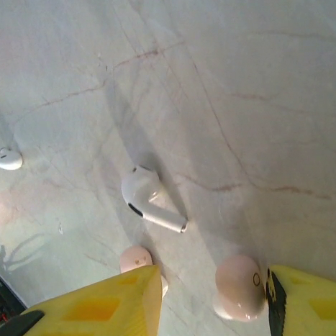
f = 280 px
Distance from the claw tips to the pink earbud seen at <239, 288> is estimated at 1 cm.
